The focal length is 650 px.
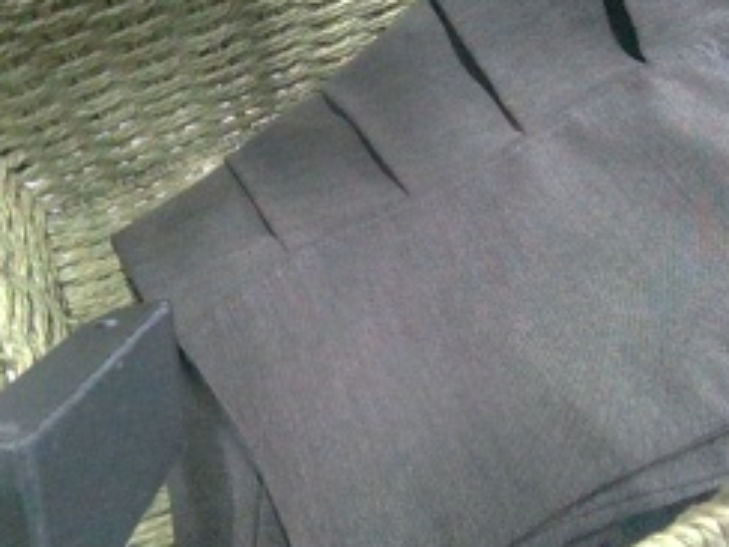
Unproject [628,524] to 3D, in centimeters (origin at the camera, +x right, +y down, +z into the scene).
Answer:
(5.5, 5.3, 13.2)

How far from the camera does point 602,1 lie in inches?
9.17

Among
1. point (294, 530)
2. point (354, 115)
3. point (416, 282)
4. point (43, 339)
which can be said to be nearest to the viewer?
point (294, 530)

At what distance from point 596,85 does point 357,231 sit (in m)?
0.102

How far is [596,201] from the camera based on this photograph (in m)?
0.201

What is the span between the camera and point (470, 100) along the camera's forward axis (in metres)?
0.248

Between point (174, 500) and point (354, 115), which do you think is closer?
point (174, 500)

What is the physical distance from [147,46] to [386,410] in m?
0.190

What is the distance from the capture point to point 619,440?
0.138 metres

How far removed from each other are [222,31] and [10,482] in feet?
0.798

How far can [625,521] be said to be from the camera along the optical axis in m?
0.131

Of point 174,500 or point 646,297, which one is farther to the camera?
point 174,500

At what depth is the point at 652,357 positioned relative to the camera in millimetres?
155

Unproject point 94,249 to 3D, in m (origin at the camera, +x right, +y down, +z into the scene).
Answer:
(-0.120, -0.010, 0.294)

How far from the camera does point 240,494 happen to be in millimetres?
194

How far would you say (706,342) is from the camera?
0.154 m

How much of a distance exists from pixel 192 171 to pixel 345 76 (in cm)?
8.7

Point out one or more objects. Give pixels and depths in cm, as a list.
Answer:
- pleated garment [512, 294]: 18.2 cm
